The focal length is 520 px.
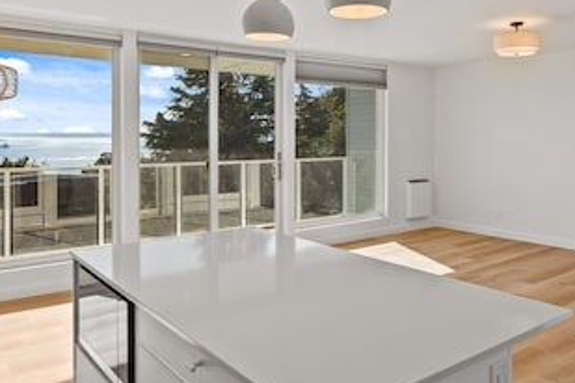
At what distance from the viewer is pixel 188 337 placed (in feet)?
4.41

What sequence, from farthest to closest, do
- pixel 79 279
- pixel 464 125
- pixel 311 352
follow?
pixel 464 125, pixel 79 279, pixel 311 352

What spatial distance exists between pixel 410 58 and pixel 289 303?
5.38 m

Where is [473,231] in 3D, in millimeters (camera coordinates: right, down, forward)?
(2437, 492, 6762)

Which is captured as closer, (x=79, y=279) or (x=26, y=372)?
(x=79, y=279)

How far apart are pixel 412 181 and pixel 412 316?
5.66 m

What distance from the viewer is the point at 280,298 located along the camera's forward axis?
1626mm

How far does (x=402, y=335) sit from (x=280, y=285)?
1.76 ft

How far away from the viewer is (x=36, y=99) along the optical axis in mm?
4529

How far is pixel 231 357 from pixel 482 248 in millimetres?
5250

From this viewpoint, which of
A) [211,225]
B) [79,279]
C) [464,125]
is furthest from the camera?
[464,125]

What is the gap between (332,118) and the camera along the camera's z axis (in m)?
6.38

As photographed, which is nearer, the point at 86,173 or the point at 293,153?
the point at 86,173

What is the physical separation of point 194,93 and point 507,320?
4232 millimetres

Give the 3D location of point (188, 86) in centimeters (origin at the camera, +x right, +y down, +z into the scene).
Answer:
(-97, -106, 510)

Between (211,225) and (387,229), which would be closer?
(211,225)

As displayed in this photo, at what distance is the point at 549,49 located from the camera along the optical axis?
5605 mm

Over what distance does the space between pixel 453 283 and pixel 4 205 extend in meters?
4.16

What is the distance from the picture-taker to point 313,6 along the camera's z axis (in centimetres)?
379

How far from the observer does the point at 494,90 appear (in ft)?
20.9

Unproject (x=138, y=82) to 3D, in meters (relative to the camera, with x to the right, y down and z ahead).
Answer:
(-1.36, -1.02, 4.74)

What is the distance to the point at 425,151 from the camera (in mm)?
7134

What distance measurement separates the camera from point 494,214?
21.5ft
